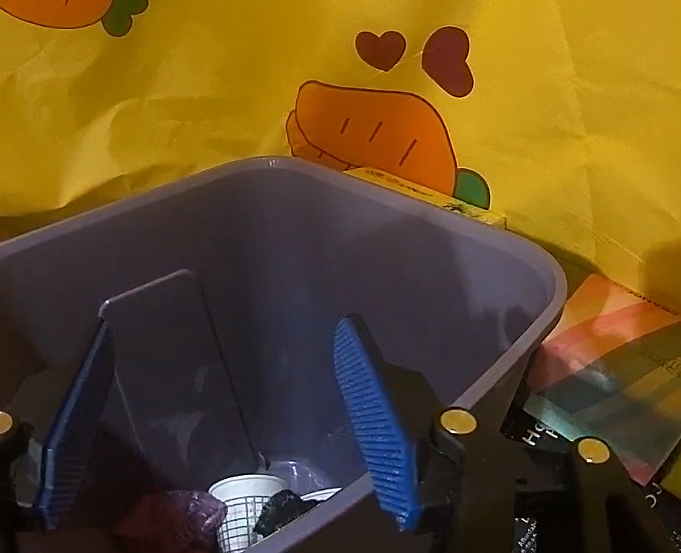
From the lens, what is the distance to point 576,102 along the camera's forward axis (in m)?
0.258

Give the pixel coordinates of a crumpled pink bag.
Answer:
[173,524]

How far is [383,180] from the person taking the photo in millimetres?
408

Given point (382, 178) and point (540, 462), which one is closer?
point (540, 462)

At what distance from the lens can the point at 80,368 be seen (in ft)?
0.281

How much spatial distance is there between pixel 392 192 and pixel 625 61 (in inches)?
6.17

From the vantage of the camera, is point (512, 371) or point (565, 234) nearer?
point (512, 371)

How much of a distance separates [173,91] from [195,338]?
0.280 metres

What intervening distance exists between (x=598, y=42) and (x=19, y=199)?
0.511 metres

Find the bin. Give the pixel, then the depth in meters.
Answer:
(500, 326), 0.230 meters

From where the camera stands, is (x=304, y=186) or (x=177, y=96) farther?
(x=177, y=96)

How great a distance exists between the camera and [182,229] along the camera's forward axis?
0.993ft

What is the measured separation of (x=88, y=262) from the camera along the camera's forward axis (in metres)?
0.266

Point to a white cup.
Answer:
(245,506)

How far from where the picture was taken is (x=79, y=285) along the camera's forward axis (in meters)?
0.267

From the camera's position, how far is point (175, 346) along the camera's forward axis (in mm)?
327

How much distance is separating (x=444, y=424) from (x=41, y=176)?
0.480 metres

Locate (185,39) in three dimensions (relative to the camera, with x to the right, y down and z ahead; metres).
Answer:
(-0.150, -0.242, 0.436)

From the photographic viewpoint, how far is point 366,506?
4.73 inches

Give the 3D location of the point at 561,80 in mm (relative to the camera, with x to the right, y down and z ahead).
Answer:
(140, -109, 257)
